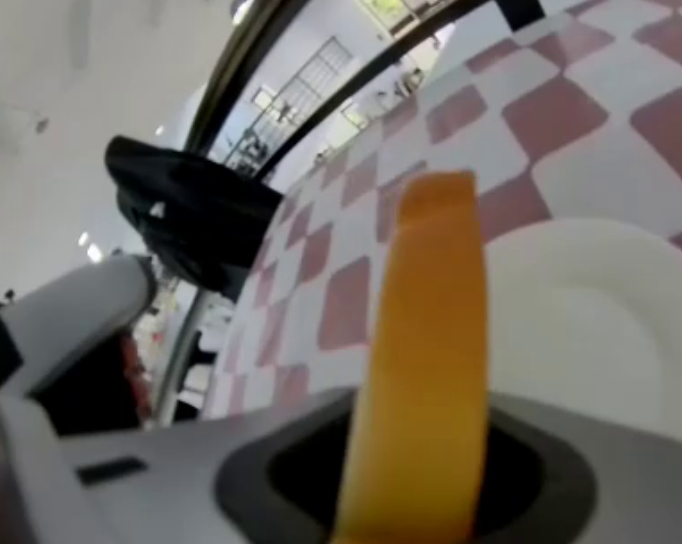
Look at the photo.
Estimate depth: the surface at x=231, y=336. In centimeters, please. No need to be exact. 46 centimeters.
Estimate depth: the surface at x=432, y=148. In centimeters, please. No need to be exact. 23 centimeters.
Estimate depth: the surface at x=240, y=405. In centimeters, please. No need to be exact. 32 centimeters.
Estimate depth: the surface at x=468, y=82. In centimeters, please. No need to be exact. 24 centimeters.
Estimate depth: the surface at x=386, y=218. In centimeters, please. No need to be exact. 24 centimeters.
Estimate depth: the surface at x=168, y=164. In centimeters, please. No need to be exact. 50 centimeters.
